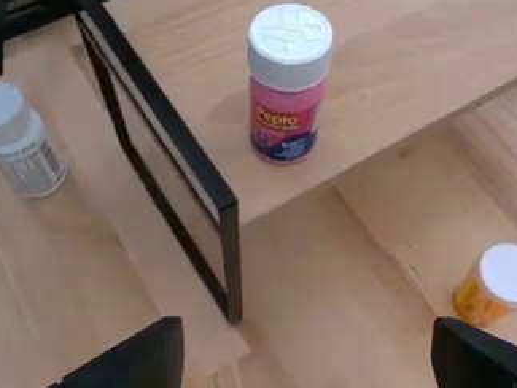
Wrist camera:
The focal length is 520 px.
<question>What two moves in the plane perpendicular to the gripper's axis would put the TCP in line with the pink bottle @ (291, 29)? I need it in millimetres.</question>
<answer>Move the gripper 2mm to the right and 67mm up.</answer>
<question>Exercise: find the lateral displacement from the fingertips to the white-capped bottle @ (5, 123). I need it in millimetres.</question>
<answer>200mm to the left or so.</answer>
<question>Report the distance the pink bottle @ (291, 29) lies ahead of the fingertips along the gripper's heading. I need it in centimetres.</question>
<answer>Roughly 15.8cm ahead of the tips.</answer>
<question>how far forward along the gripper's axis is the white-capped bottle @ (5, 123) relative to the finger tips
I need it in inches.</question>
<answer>Approx. 11.3in.</answer>
